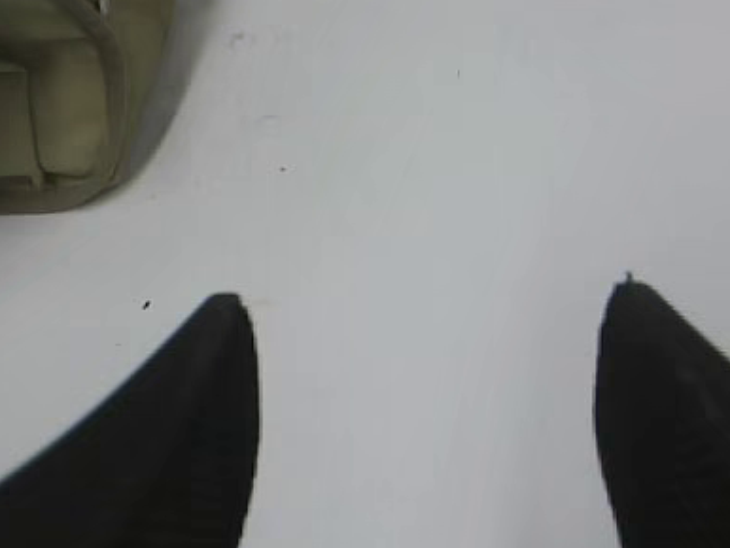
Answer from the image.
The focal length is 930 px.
Operator: I'm checking: the spot at 511,378 further than 500 millimetres from the camera?
Robot: no
Operator: Would you say the spot at 449,288 is behind the spot at 199,34, depth-wise, from the camera's view?
Robot: no
Operator: Check which of the spot at 328,312 and the spot at 159,480 is farther from the camera.
Robot: From the camera's viewpoint, the farther of the spot at 328,312 and the spot at 159,480 is the spot at 328,312.
